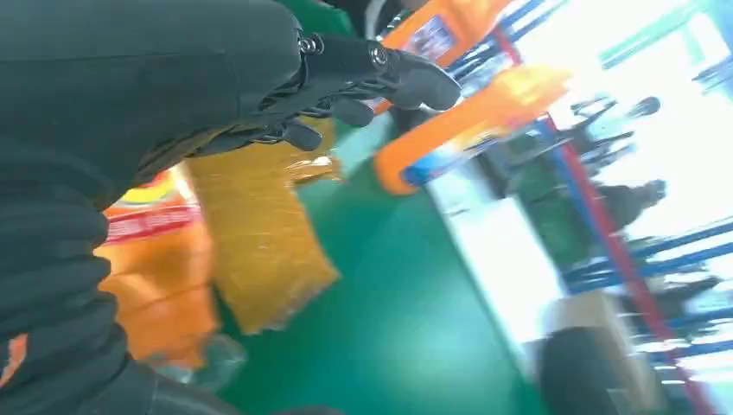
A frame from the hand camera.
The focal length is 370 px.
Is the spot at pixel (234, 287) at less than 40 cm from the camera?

yes

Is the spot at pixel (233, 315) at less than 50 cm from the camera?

yes

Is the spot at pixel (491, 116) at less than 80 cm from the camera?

yes

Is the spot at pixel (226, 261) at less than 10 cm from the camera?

no

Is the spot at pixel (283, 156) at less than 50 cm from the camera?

yes

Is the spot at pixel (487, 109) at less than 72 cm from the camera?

yes

